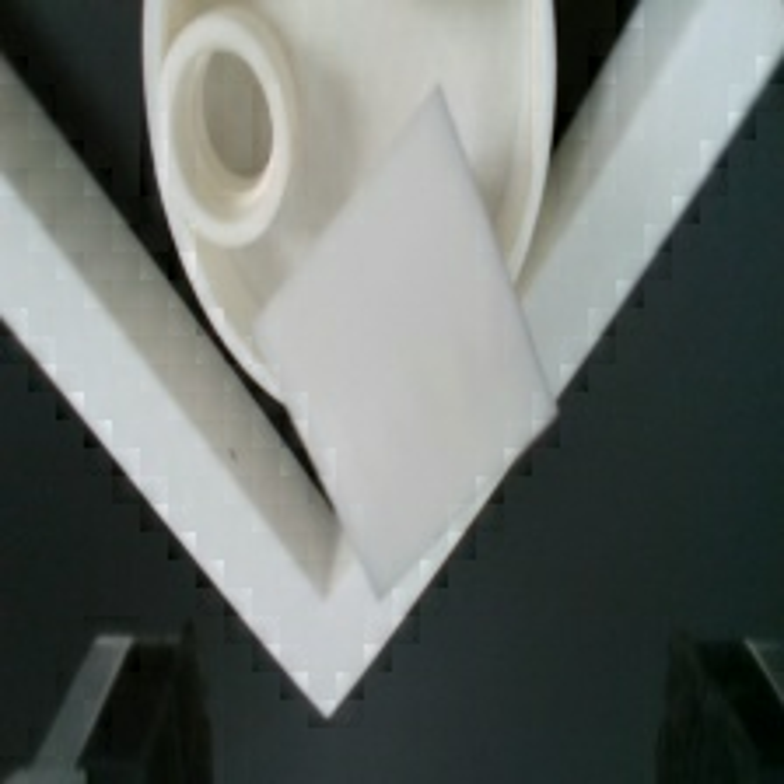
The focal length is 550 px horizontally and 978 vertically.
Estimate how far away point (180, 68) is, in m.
0.14
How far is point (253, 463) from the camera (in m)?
0.17
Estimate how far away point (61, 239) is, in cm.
14.7
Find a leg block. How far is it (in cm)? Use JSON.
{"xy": [407, 337], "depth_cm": 8.8}
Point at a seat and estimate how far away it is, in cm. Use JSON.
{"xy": [323, 141], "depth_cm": 16.1}
